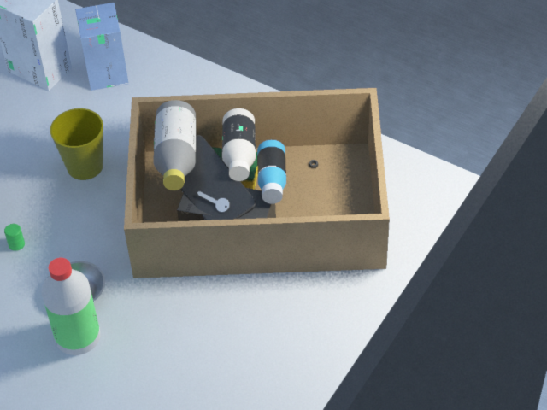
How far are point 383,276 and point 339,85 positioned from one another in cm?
151.1

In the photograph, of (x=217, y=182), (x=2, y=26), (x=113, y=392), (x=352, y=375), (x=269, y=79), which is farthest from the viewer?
(x=269, y=79)

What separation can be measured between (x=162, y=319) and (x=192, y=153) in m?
0.248

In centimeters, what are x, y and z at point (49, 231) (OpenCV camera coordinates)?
(-34.7, 4.0, 205.6)

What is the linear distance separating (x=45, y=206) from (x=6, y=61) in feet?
1.028

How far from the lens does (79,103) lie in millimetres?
2225

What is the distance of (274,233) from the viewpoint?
191.7 cm

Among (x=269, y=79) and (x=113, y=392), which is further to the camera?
(x=269, y=79)

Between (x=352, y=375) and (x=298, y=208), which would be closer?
(x=352, y=375)

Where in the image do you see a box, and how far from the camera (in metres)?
(102, 46), 2.172 metres

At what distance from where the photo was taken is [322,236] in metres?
1.925

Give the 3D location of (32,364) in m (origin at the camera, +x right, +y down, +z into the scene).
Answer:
(-0.344, 0.228, 1.904)

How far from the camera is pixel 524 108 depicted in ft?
11.045

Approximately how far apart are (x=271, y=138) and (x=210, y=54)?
1431 mm

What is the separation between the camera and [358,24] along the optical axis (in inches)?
140.85

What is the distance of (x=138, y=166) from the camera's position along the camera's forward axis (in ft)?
6.674

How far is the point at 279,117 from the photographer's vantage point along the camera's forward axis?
6.867 feet

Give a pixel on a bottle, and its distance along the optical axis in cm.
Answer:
(272, 170), 196.0 cm

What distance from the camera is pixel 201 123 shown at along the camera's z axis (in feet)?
6.888
